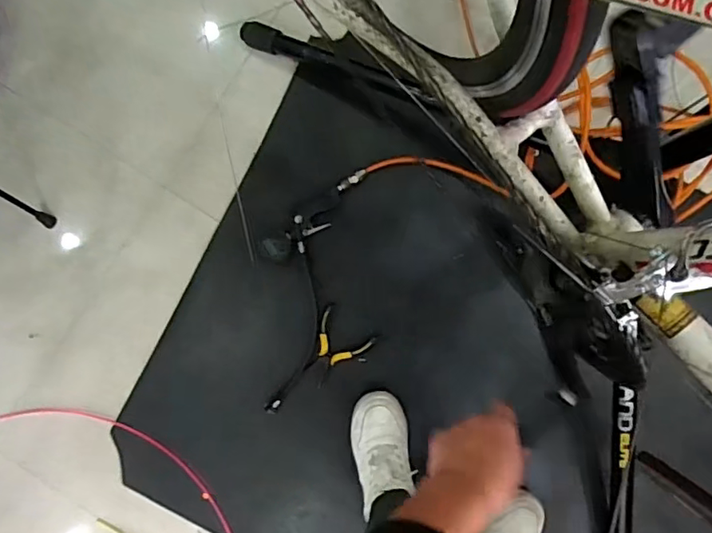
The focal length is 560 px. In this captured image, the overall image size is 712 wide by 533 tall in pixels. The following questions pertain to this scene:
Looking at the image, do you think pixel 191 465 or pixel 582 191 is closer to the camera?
pixel 582 191

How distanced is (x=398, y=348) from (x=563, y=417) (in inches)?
13.30

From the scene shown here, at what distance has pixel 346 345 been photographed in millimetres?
1102

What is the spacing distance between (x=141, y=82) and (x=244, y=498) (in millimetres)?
884

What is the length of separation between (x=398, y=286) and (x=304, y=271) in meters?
0.195

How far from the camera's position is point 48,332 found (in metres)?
1.159

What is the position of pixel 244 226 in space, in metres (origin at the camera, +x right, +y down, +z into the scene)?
(-0.233, -0.085, 1.173)

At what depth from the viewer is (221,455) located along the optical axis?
3.707ft

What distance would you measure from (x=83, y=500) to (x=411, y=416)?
676mm

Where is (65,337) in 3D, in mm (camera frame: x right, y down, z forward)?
(-577, 140, 1112)

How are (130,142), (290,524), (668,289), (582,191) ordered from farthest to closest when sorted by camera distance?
1. (130,142)
2. (290,524)
3. (582,191)
4. (668,289)

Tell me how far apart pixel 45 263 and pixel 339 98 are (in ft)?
2.318

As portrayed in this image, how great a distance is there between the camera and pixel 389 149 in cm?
120.3

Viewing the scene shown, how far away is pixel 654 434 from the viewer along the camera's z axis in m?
1.056

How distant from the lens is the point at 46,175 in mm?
1164

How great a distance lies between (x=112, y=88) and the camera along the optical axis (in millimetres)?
1190

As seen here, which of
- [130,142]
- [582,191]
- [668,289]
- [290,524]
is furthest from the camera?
[130,142]

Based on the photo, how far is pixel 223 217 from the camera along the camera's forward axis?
1.157 meters

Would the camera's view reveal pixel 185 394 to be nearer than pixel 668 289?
No

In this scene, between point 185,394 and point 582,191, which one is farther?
point 185,394

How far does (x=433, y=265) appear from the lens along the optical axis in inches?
45.34

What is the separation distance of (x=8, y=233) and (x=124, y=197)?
25.6 centimetres

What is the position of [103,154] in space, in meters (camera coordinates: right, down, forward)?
(-0.533, -0.237, 1.181)
